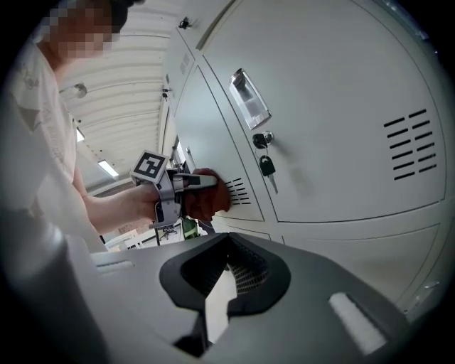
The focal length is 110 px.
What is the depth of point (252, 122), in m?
0.154
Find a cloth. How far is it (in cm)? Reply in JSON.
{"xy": [202, 204], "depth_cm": 24.6}
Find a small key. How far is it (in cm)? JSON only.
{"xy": [266, 165], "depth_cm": 12.9}
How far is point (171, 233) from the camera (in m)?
3.100
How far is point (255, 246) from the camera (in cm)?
7.8
